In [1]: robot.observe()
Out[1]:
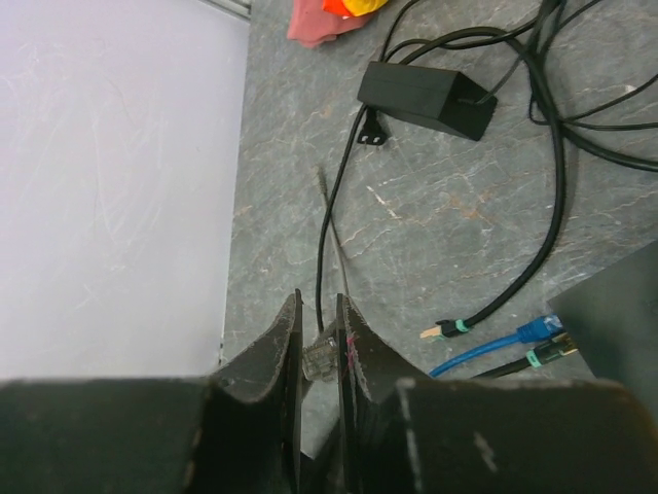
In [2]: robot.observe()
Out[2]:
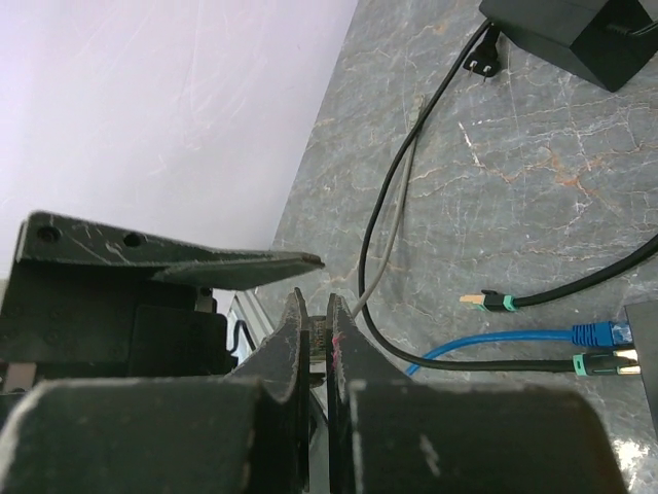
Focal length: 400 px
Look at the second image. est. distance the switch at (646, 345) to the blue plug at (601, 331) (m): 0.025
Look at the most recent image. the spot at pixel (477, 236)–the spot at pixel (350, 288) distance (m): 0.179
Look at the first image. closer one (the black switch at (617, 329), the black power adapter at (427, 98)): black switch
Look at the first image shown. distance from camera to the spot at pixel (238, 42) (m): 0.787
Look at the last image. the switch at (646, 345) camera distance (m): 0.191
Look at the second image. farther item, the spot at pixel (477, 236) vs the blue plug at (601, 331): spot at pixel (477, 236)
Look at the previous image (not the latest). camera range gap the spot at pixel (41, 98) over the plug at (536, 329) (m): 0.339
